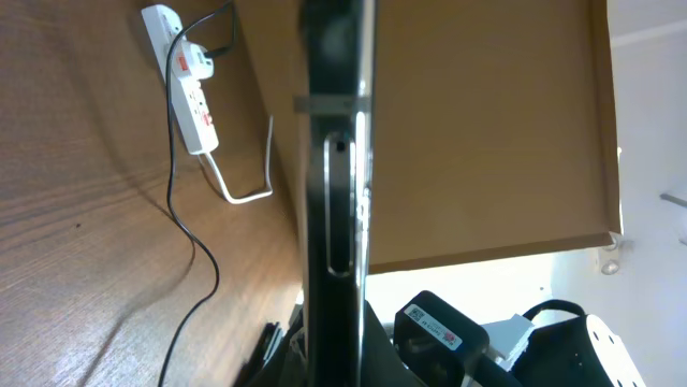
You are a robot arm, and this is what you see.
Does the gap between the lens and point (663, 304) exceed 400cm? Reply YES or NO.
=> NO
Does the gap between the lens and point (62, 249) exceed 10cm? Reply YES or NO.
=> YES
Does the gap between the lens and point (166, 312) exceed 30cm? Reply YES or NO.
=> YES
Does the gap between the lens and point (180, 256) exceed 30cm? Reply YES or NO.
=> YES
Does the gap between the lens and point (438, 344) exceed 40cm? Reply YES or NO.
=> NO
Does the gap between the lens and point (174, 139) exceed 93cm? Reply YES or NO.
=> NO
